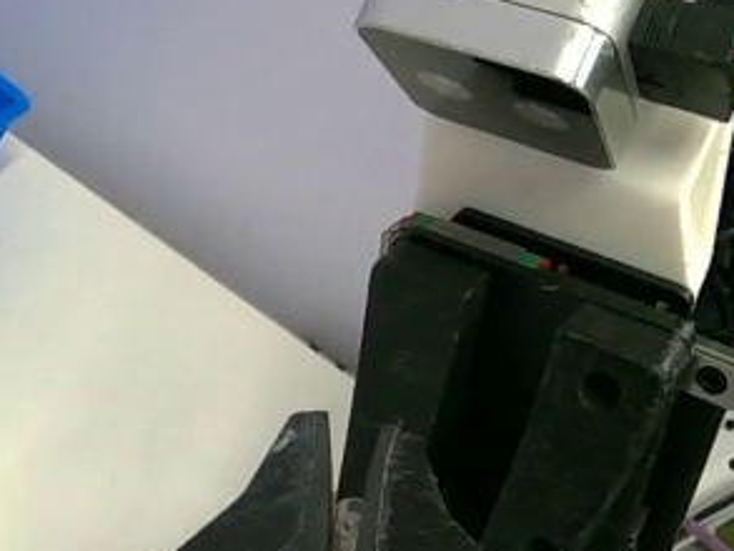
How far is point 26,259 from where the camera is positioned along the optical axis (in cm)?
71.7

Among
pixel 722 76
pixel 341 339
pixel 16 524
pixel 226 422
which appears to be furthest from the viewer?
pixel 341 339

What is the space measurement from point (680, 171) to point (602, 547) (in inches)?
2.81

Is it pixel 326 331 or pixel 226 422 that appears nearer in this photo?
pixel 226 422

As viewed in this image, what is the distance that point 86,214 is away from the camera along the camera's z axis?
783 mm

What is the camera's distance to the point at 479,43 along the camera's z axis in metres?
0.150

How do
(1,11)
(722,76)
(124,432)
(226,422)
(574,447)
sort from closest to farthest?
(722,76) → (574,447) → (124,432) → (226,422) → (1,11)

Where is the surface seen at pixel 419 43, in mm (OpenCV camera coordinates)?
(8, -36, 156)

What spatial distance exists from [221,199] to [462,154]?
2.159 feet

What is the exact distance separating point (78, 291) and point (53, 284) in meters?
0.019

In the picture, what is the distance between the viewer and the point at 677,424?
19.5cm

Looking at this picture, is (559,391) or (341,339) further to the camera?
(341,339)

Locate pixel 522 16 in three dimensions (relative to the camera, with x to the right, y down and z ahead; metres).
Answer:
(0.023, -0.038, 0.149)

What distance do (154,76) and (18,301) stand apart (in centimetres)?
21.3

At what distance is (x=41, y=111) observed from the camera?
821 mm

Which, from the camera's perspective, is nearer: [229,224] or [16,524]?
[16,524]

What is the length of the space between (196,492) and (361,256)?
257 mm

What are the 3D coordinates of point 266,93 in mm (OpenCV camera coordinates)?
(-77, -139, 775)

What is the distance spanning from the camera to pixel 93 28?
0.775 m

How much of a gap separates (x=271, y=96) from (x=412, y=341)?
615 mm

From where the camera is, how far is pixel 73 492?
0.613 metres

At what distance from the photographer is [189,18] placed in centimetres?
75.6

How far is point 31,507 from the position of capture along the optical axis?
589mm
